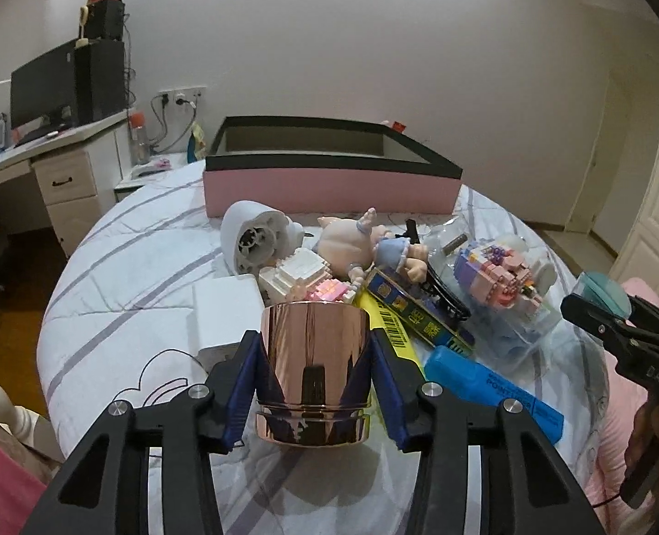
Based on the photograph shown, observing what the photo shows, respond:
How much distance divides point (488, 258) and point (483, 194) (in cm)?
207.4

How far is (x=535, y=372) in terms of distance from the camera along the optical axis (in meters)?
0.144

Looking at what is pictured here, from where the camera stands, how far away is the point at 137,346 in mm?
126

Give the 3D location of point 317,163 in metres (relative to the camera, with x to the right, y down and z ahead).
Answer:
(-0.010, -0.094, 0.246)

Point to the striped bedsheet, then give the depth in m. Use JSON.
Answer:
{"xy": [126, 283], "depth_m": 0.160}

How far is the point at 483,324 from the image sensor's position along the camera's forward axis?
0.536 ft

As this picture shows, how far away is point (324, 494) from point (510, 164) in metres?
2.322

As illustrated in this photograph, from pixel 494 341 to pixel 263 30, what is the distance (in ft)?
4.719

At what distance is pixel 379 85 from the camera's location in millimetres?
1240

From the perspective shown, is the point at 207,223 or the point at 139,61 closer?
the point at 207,223

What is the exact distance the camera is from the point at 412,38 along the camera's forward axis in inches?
42.79

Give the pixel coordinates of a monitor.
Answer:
[39, 95]

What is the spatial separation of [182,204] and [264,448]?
0.797 feet

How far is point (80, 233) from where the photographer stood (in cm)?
80.5

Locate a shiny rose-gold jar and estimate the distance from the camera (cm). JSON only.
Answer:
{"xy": [314, 366], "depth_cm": 9.0}

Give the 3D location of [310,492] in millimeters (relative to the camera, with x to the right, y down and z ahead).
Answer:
(-6, 91, 87)

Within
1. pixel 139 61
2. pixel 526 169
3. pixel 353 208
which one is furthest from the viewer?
pixel 526 169

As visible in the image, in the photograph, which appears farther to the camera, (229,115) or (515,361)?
(229,115)

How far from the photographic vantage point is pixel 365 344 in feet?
0.332

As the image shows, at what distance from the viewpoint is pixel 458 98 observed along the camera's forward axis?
1356mm
